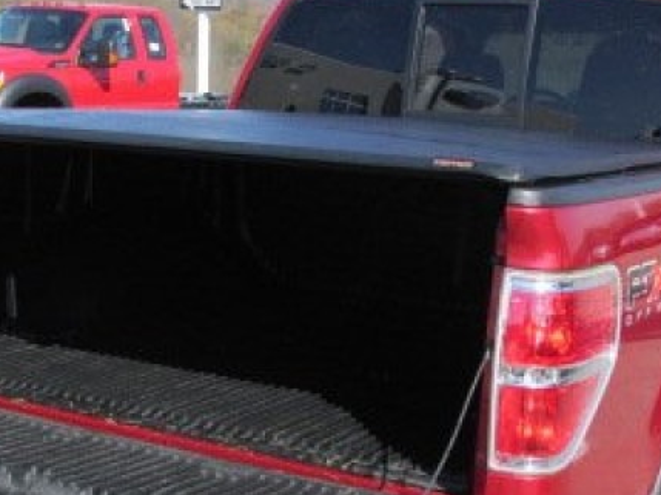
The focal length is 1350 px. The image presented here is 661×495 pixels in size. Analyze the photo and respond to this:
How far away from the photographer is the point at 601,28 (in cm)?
470

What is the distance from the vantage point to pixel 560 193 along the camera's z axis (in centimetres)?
263

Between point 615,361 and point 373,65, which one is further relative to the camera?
point 373,65

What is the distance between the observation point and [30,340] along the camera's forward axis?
4283 mm

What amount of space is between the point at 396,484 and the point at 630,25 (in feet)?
7.35

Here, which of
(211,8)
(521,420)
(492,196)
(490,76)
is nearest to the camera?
(521,420)

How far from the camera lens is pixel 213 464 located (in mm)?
3111

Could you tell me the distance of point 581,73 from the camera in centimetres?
472

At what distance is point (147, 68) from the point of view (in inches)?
661

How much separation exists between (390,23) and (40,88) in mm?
11119

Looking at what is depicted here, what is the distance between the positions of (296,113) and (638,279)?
7.96ft

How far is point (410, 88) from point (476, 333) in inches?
39.8

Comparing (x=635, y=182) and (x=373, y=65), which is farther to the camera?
(x=373, y=65)

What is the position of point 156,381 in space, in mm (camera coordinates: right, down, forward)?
(-507, 390, 3890)

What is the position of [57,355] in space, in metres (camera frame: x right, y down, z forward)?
(-0.84, 0.33, 4.10)

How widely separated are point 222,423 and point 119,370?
64 cm

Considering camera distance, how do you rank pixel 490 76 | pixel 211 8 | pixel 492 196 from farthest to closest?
pixel 211 8, pixel 490 76, pixel 492 196

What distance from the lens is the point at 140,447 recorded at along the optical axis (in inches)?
127

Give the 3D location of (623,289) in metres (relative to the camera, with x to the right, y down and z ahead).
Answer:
(0.60, 0.09, 2.80)

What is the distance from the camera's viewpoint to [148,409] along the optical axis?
3.54 m

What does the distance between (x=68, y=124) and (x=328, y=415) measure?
40.7 inches

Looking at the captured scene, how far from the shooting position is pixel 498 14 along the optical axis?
487 centimetres

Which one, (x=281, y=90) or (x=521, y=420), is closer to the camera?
(x=521, y=420)
